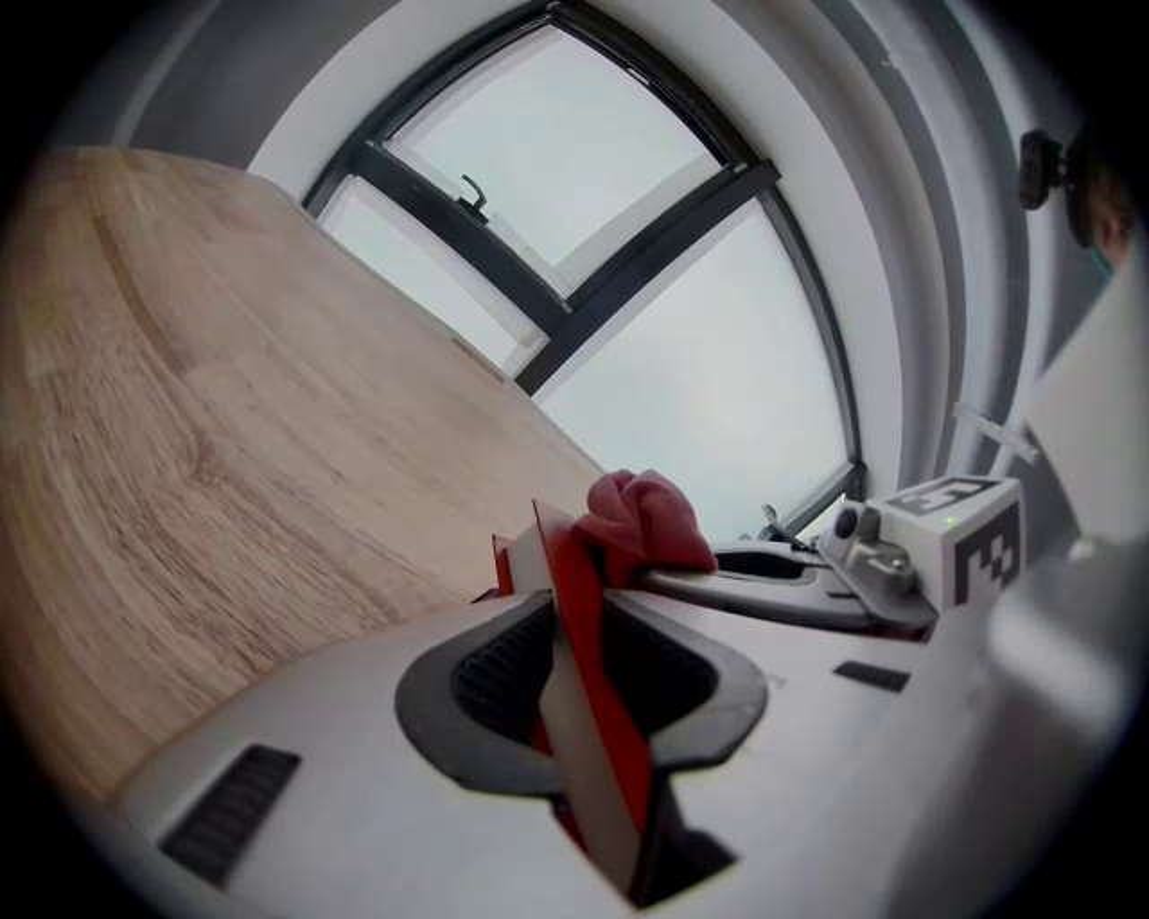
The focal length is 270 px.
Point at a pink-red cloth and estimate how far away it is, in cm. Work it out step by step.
Position in the image: (640, 517)
Edge pixels: (579, 537), (694, 515)
Span in the image = sqrt((694 - 579)^2 + (537 - 515)^2) = 117 px
Physical span: about 5.8 cm
Depth = focal length * physical span / span in the image = 270 * 5.8 / 117 = 13.4 cm
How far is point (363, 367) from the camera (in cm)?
19.2
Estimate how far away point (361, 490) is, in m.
0.127
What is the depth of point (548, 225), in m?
0.651
